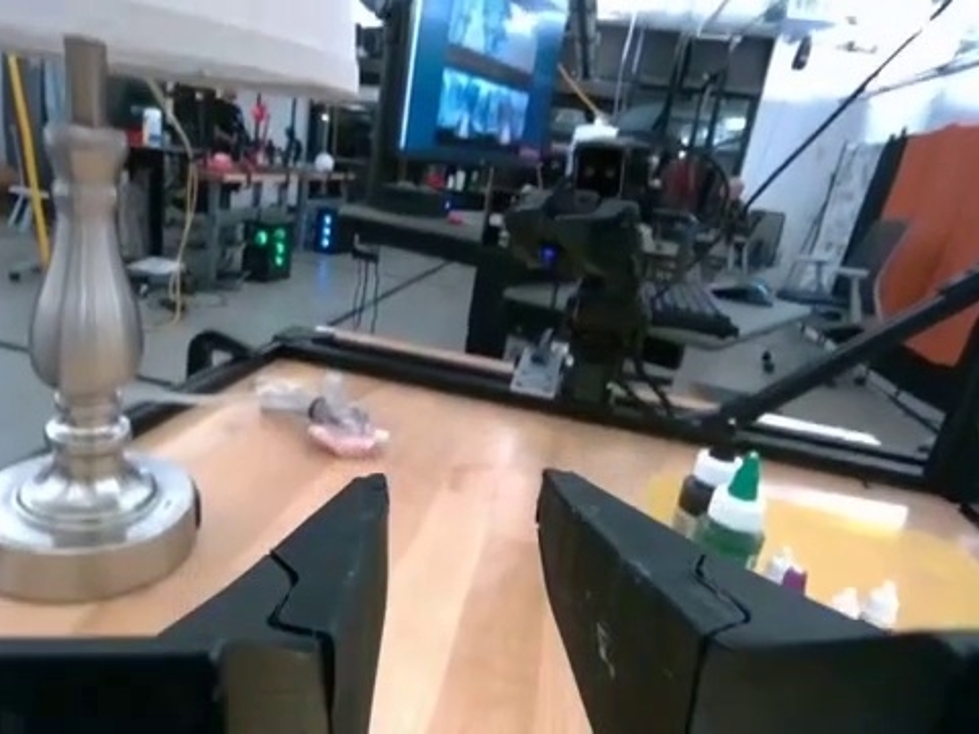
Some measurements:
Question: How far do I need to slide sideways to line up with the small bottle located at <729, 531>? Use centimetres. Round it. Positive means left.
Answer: -17

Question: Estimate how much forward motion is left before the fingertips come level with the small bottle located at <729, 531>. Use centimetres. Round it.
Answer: 21

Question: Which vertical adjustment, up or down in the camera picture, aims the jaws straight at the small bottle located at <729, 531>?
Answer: down

